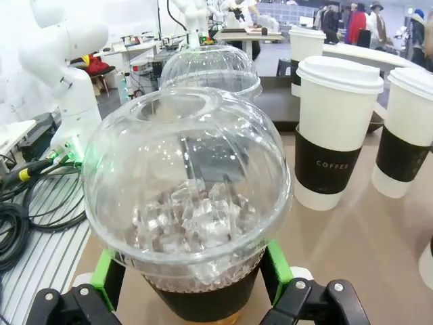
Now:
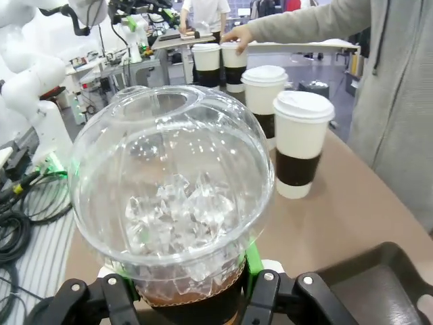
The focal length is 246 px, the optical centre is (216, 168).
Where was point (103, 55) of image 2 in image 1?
[159, 38]
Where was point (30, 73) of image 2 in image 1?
[58, 29]
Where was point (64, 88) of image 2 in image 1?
[114, 68]
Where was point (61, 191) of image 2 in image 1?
[78, 191]
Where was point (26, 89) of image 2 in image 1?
[50, 49]
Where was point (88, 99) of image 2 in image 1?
[138, 83]
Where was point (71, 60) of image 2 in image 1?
[123, 37]
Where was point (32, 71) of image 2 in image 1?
[62, 27]
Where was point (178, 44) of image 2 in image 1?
[242, 37]
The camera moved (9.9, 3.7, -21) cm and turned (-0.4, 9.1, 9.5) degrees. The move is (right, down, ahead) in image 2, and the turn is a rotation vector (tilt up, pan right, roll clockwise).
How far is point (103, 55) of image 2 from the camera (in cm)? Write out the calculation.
Same point in image 1: (159, 38)
Lens distortion: too large to triangulate
Depth ≈ 225.0 cm
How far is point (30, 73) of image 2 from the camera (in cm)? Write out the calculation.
Same point in image 1: (58, 29)
Lens distortion: too large to triangulate
Depth ≈ 57.2 cm
